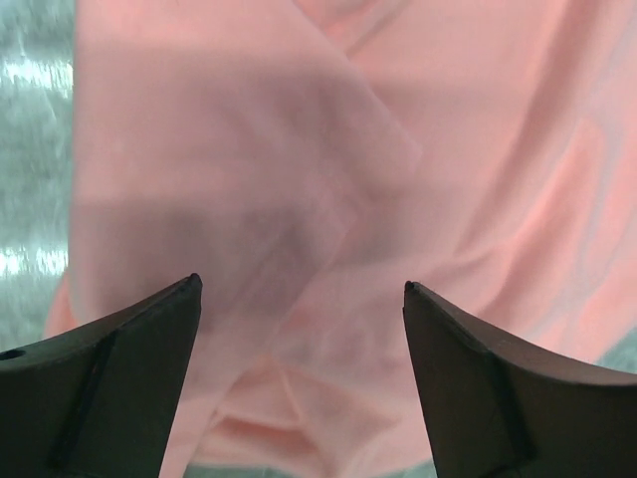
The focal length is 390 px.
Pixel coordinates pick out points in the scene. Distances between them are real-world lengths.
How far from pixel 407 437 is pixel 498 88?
0.675 ft

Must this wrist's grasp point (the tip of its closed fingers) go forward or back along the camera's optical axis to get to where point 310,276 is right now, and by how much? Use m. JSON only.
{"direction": "forward", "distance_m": 0.042}

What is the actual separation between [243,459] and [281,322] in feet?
0.270

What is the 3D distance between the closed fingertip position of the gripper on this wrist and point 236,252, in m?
0.041

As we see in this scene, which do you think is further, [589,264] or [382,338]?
[589,264]

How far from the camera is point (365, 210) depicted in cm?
19.0

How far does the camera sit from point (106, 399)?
0.085 meters

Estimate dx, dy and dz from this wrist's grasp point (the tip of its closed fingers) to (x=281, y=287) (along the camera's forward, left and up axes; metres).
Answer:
(0.038, 0.011, -0.004)

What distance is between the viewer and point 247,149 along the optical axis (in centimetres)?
16.3

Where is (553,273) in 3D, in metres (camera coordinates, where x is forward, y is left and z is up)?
(0.245, -0.150, -0.020)

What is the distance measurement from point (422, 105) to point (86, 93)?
0.461 ft

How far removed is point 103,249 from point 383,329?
0.144 meters

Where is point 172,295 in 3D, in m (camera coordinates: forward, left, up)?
(0.124, 0.046, -0.017)

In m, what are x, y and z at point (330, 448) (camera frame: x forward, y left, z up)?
(0.222, -0.008, -0.118)

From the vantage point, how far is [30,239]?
0.491ft

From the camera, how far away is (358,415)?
0.225m

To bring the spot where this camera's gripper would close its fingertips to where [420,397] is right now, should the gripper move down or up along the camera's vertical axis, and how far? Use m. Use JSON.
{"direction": "down", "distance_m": 0.034}

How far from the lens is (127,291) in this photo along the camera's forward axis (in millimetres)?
163

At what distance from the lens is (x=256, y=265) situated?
17.9cm

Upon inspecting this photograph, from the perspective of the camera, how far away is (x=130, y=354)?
0.314ft

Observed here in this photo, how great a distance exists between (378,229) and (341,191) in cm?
2.9

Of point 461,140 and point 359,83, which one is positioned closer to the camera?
point 359,83

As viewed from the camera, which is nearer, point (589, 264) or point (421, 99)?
point (421, 99)

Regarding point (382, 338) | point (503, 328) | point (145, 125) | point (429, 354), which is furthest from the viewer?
point (503, 328)

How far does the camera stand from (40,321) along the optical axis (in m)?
0.160

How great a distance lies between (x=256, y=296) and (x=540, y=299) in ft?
0.607

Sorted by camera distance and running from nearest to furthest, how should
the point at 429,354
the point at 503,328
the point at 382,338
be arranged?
1. the point at 429,354
2. the point at 382,338
3. the point at 503,328
